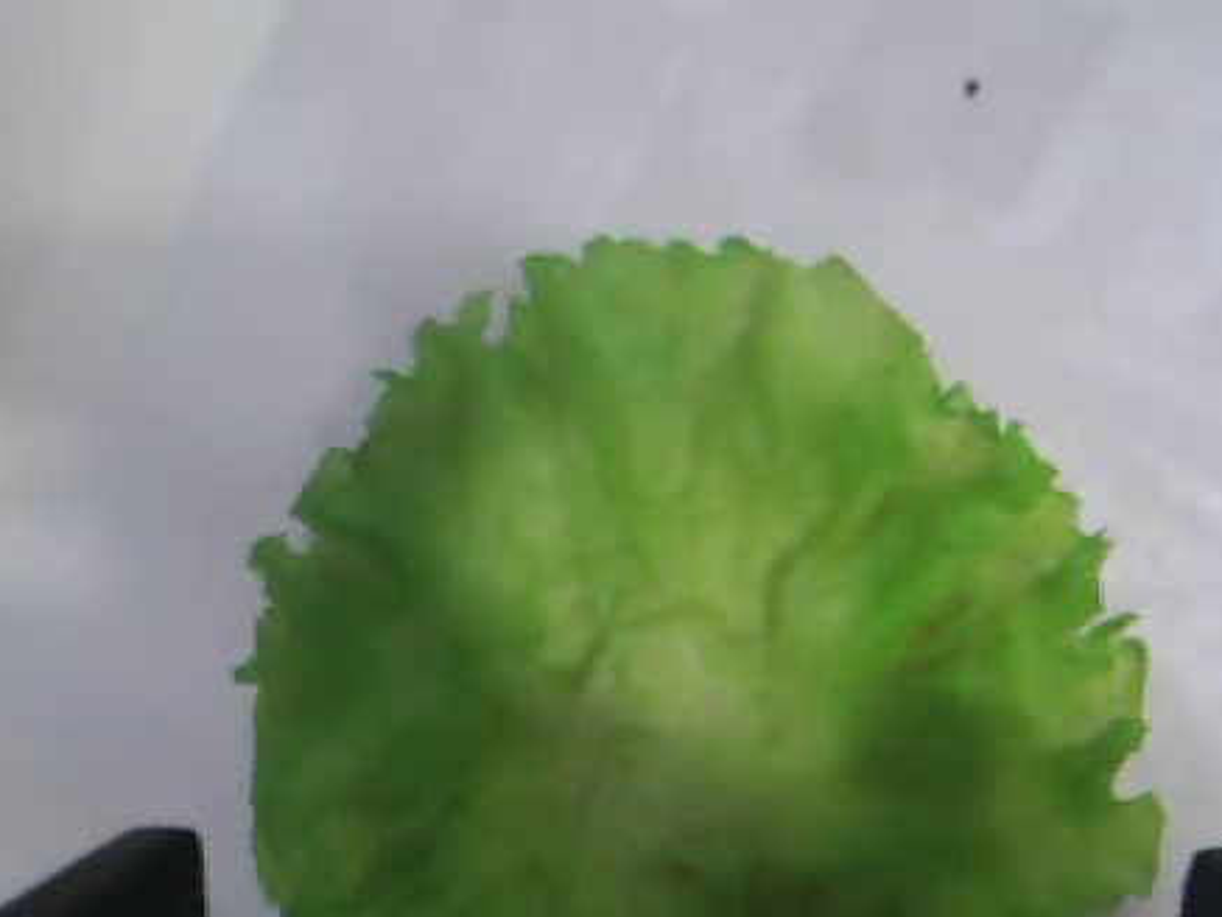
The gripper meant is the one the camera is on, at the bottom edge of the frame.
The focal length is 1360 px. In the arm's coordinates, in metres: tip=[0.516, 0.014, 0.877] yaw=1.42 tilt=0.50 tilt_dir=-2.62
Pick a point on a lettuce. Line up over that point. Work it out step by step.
Lettuce: at (697, 705)
Where the gripper would land: (821, 842)
Error right in the image: about -0.016 m
Error up in the image: about 0.016 m
Image right, in the arm's axes = (cos(yaw), sin(yaw)) = (cos(1.42), sin(1.42)) = (0.150, 0.989)
Image up, in the arm's axes = (-sin(yaw), cos(yaw)) = (-0.989, 0.150)
Move = error right * image right + error up * image up = -0.016 * (0.150, 0.989) + 0.016 * (-0.989, 0.150) = (-0.018, -0.013) m
New position = tip + move = (0.516, 0.014) + (-0.018, -0.013) = (0.498, 0.001) m
Length of the move = sqrt((-0.018)^2 + (-0.013)^2) = 0.022 m
Lined up before moving (within 0.02 m)? 0.022 >= 0.02, so no
